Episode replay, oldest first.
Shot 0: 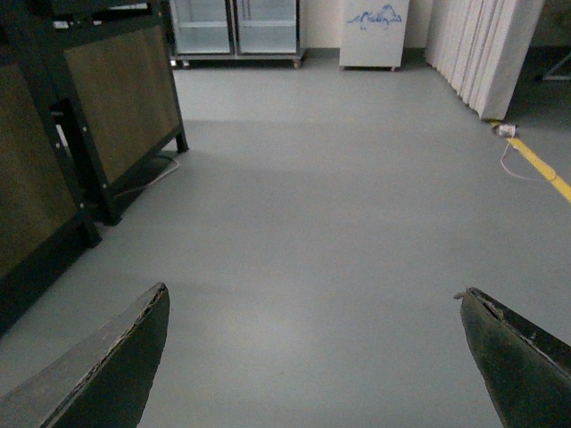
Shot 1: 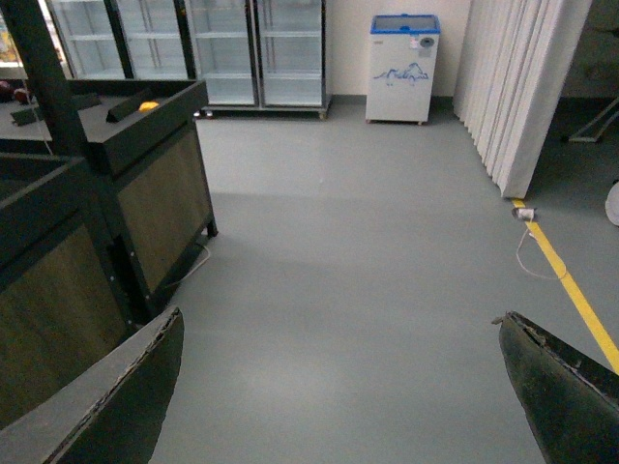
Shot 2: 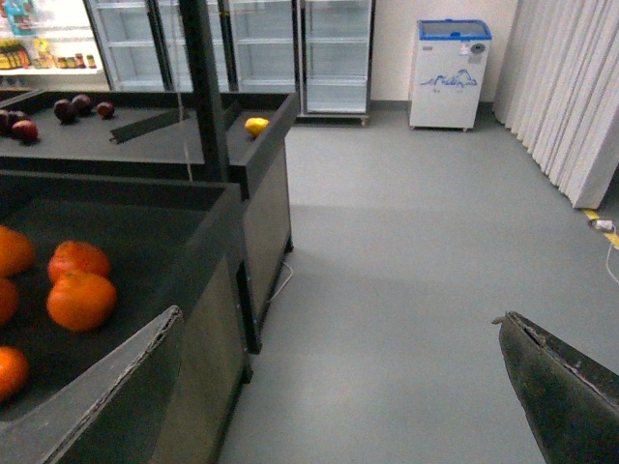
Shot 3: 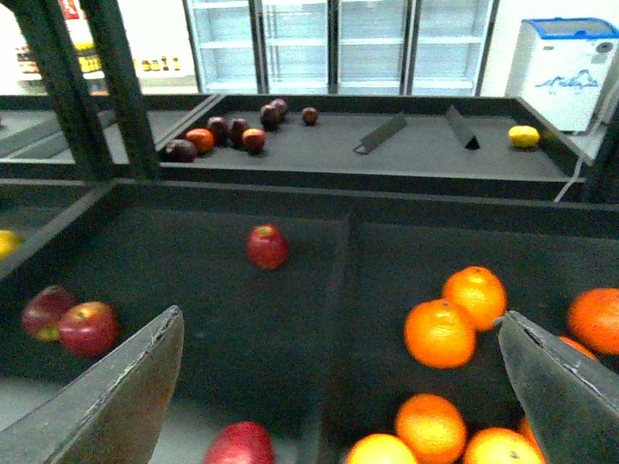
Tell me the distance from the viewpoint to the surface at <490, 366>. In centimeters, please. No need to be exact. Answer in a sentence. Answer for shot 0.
That's 9 centimetres.
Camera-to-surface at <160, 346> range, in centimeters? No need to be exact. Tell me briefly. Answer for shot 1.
Somewhere near 8 centimetres.
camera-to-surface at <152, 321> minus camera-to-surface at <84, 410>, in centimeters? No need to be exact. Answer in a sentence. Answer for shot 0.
It's 2 centimetres farther away.
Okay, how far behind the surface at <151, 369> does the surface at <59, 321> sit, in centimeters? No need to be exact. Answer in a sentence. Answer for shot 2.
The gap is 53 centimetres.
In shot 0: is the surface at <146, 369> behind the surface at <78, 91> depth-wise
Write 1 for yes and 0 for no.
0
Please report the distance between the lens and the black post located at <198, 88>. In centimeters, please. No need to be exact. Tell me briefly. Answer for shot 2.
83 centimetres, roughly.
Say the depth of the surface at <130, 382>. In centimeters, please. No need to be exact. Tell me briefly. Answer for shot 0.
Approximately 8 centimetres.
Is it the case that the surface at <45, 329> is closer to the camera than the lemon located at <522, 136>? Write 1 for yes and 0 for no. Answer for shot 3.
1
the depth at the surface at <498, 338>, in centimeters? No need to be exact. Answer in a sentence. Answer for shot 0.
Its depth is about 8 centimetres.
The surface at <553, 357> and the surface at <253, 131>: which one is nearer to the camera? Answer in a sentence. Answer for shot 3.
That would be the surface at <553, 357>.
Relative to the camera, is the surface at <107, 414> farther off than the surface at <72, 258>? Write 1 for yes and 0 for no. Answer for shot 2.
0
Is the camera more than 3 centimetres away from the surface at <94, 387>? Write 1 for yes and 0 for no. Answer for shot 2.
1
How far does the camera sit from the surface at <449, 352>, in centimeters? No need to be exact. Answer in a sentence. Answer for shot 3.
I'd say 50 centimetres.
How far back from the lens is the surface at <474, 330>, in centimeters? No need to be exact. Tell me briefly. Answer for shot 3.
Roughly 58 centimetres from the viewpoint.
